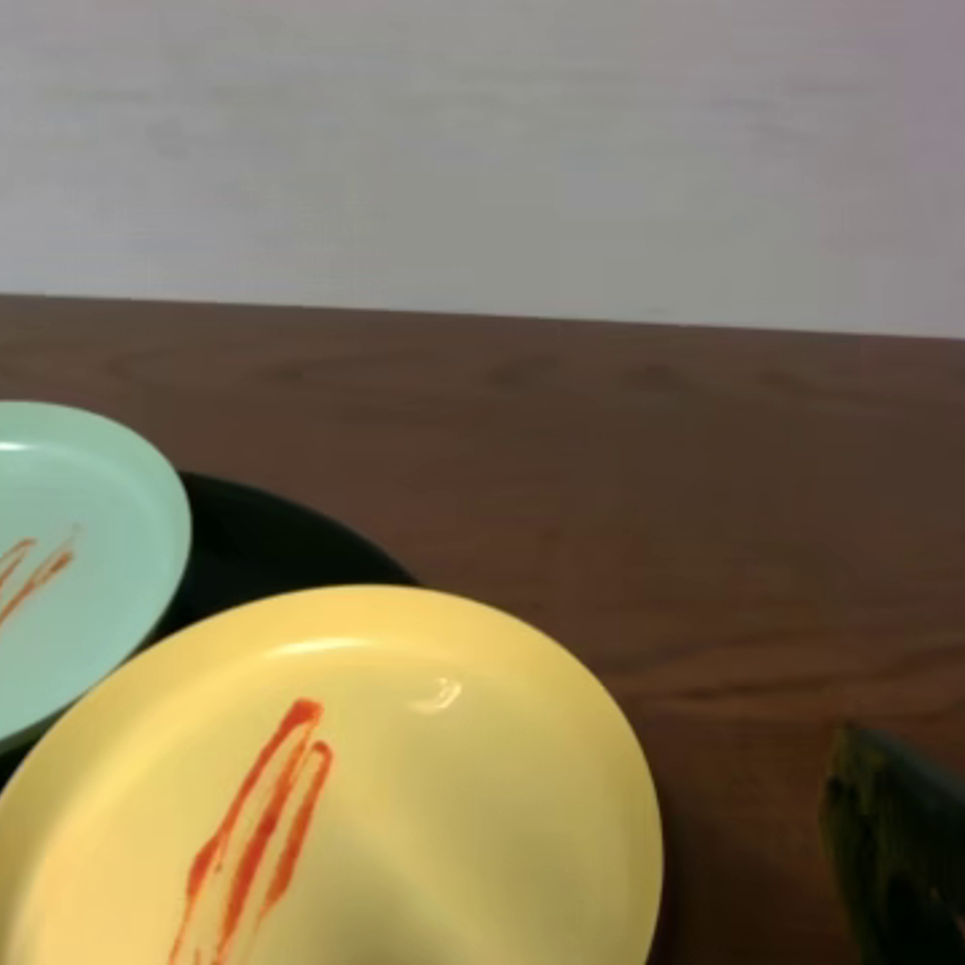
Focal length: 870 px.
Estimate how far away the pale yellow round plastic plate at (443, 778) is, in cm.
24.3
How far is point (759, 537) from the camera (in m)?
0.379
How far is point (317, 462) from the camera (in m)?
0.433
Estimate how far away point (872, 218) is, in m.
0.540
